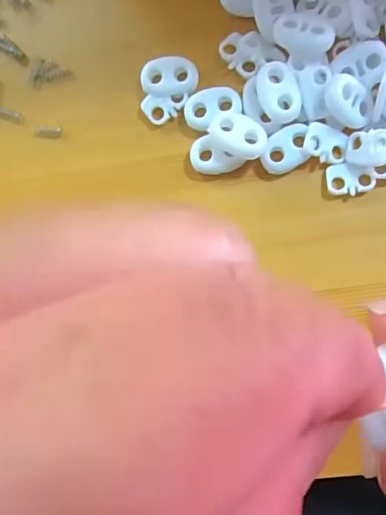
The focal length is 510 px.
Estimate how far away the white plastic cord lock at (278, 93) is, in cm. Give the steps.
Edge pixels: (279, 61), (279, 124)
Physical size ~ 2.3 cm
Size in the image = 124 - 61 = 63 px
Depth = focal length * physical size / size in the image = 510 * 2.3 / 63 = 18.6 cm
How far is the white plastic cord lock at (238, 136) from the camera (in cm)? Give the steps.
Edge pixels: (213, 120), (264, 149)
Physical size ~ 2.2 cm
Size in the image = sqrt((264 - 213)**2 + (149 - 120)**2) = 59 px
Depth = focal length * physical size / size in the image = 510 * 2.2 / 59 = 19.0 cm
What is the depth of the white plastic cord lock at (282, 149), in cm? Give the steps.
Edge pixels: (285, 126), (285, 173)
Physical size ~ 1.8 cm
Size in the image = 173 - 126 = 47 px
Depth = focal length * physical size / size in the image = 510 * 1.8 / 47 = 19.5 cm
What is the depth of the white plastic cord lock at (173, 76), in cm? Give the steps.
Edge pixels: (139, 76), (198, 76)
Physical size ~ 2.3 cm
Size in the image = 198 - 139 = 59 px
Depth = focal length * physical size / size in the image = 510 * 2.3 / 59 = 19.9 cm
